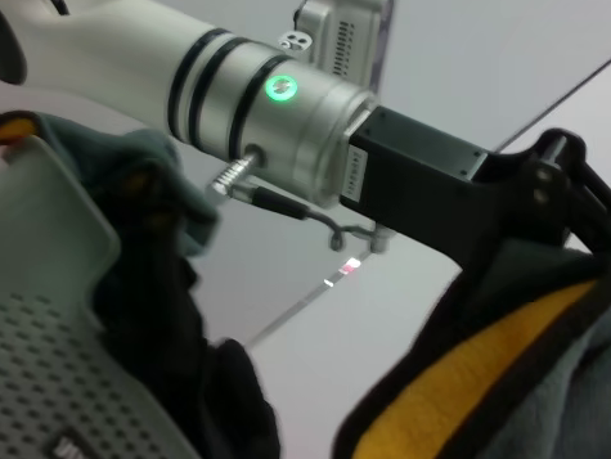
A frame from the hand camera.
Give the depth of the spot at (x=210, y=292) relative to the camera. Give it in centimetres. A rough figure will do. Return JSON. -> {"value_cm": 79}
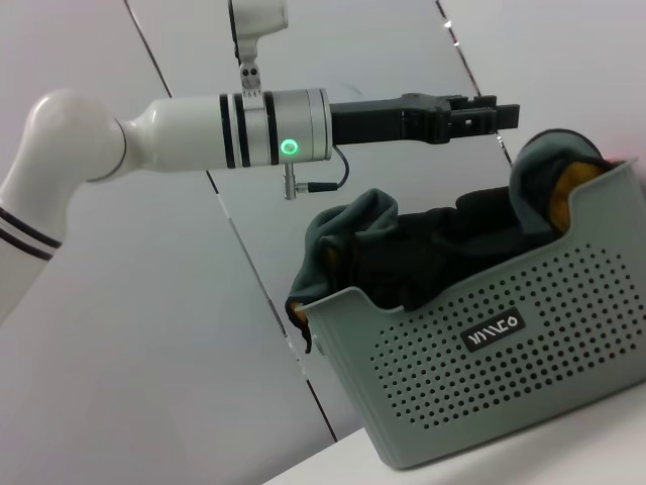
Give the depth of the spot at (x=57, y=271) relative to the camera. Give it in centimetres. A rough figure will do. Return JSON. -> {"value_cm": 78}
